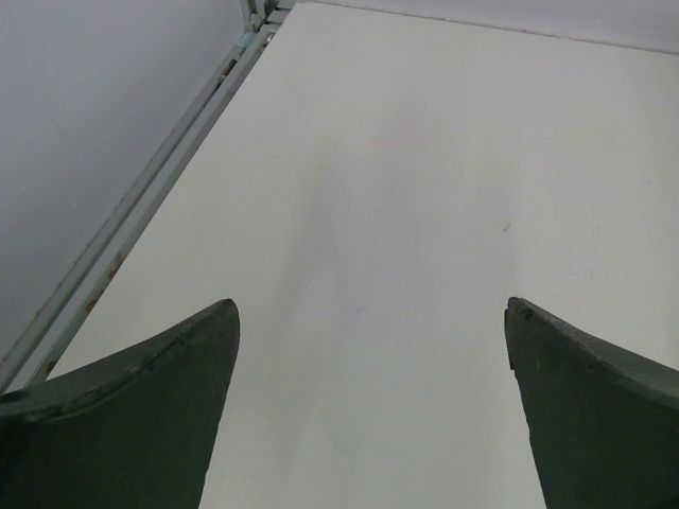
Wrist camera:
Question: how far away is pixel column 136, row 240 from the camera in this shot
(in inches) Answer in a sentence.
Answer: The range from the camera to pixel column 136, row 240 is 13.6 in.

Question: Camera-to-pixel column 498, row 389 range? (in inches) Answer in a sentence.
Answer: The photo places pixel column 498, row 389 at a depth of 9.7 in.

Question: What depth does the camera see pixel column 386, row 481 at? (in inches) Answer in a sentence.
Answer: The estimated depth of pixel column 386, row 481 from the camera is 8.8 in.

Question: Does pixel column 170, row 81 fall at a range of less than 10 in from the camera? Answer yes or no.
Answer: No.

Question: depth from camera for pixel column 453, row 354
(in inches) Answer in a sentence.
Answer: From the viewpoint of this photo, pixel column 453, row 354 is 10.2 in away.

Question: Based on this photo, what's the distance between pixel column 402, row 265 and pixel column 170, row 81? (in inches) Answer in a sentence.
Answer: The real-world distance between pixel column 402, row 265 and pixel column 170, row 81 is approximately 11.0 in.

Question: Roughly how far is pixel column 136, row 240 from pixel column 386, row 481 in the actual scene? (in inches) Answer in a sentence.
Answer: A string stretched from pixel column 136, row 240 to pixel column 386, row 481 would measure 9.6 in.

